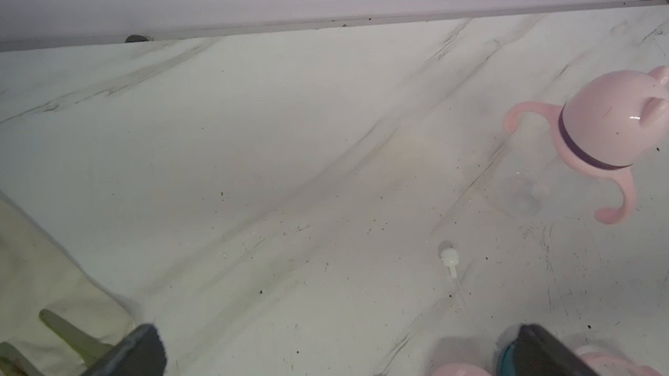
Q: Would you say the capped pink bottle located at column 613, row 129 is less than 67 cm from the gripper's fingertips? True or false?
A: True.
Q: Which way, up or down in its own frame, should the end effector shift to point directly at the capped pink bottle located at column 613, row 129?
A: Down.
